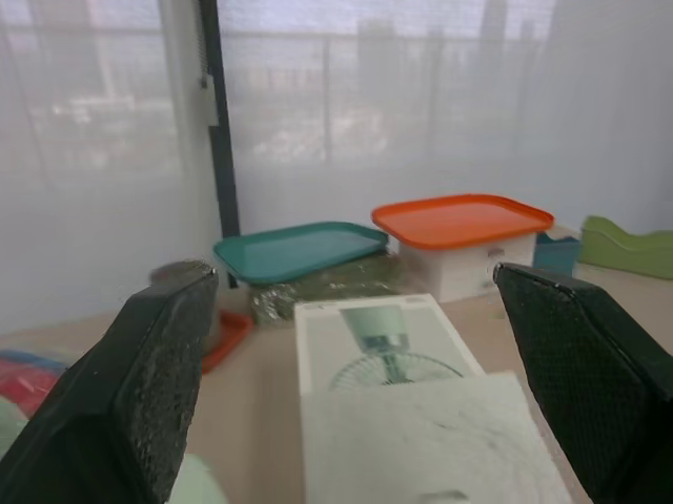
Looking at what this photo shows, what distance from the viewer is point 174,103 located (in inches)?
28.63

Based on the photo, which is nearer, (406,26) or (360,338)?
(360,338)

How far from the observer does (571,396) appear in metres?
0.07

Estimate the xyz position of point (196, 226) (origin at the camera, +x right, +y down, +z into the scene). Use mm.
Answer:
(-278, -56, 809)

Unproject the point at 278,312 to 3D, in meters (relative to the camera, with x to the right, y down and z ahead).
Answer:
(-0.082, 0.080, 0.569)

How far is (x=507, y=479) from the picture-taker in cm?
23.9

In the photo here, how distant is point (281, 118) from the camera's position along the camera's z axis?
0.82 m

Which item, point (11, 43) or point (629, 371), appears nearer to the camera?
point (629, 371)

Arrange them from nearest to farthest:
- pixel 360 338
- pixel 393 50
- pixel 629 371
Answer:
pixel 629 371 → pixel 360 338 → pixel 393 50

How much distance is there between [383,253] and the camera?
623mm

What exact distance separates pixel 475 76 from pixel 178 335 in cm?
104.0

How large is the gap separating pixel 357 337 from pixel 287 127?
56.4 centimetres

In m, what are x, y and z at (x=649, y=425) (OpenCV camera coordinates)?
(0.045, 0.025, 0.058)

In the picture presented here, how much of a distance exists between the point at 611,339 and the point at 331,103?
85.2cm

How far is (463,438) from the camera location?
0.866ft

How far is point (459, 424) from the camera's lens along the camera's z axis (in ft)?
0.90

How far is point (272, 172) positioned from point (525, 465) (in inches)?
28.12

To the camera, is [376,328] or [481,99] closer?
[376,328]

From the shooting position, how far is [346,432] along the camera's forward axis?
258 millimetres

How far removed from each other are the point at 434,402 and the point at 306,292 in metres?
0.32

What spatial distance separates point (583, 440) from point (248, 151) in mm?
810

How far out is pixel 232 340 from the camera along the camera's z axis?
517 mm

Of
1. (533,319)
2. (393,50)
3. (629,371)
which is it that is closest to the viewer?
(629,371)
